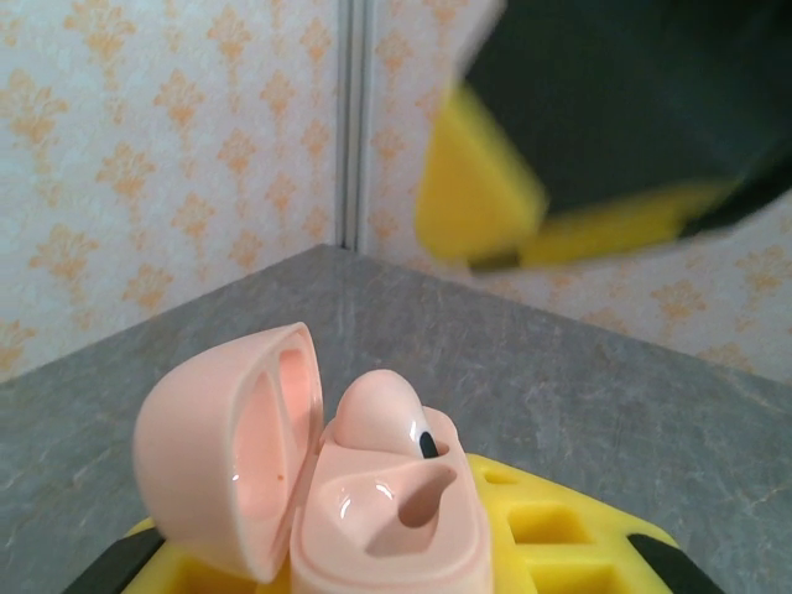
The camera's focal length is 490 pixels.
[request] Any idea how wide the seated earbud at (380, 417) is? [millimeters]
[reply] 13 mm.
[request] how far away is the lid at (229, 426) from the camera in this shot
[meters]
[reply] 0.048 m.
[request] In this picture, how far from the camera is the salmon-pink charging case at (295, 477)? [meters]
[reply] 0.067 m.
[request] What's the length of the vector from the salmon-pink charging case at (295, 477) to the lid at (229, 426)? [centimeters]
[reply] 2.3 cm.
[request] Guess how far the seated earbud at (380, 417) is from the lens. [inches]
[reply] 2.7 in.
